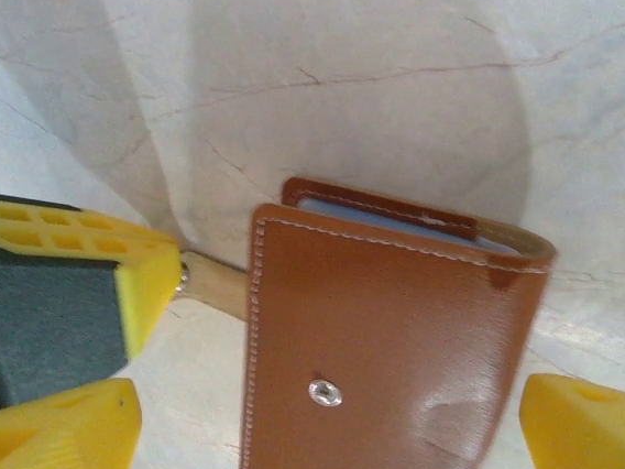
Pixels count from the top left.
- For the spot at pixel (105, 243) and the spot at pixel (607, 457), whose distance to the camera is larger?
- the spot at pixel (105, 243)
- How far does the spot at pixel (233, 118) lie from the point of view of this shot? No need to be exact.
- 0.14 m
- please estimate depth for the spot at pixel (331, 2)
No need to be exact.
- 0.11 m
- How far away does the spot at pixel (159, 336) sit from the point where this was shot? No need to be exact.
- 0.20 m
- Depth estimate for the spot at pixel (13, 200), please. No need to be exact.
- 0.14 m
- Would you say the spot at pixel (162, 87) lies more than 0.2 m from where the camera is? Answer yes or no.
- no
